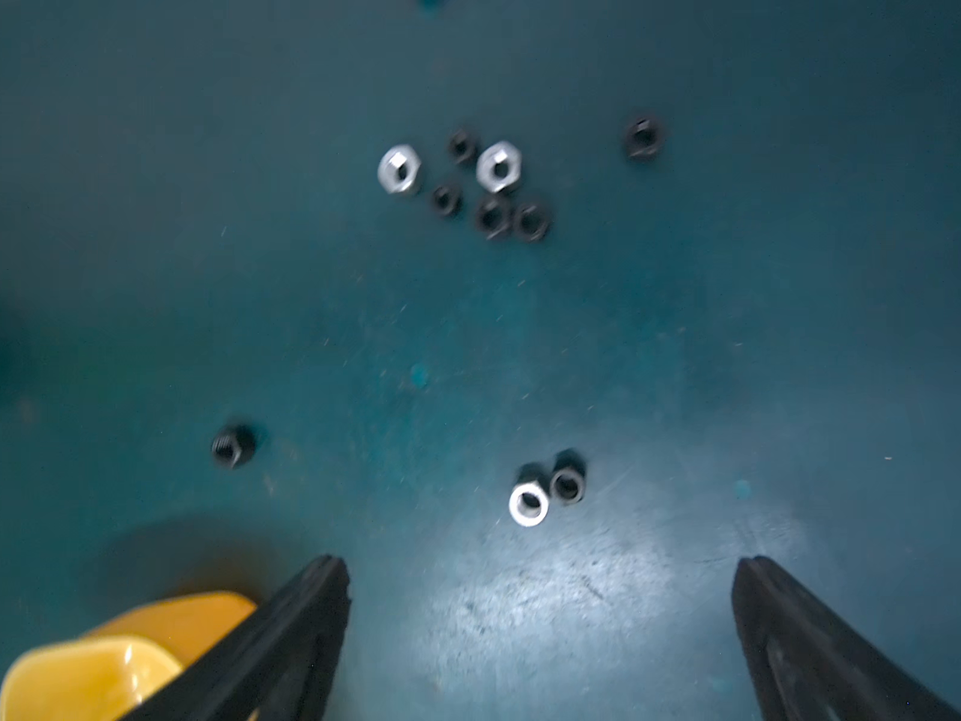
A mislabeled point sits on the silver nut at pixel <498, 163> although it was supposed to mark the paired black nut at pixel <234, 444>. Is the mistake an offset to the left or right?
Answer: right
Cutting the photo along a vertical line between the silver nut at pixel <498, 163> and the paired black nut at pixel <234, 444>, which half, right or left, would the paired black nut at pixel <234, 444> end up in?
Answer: left
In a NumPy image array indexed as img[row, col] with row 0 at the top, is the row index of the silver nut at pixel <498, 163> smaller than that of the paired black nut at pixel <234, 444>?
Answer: yes
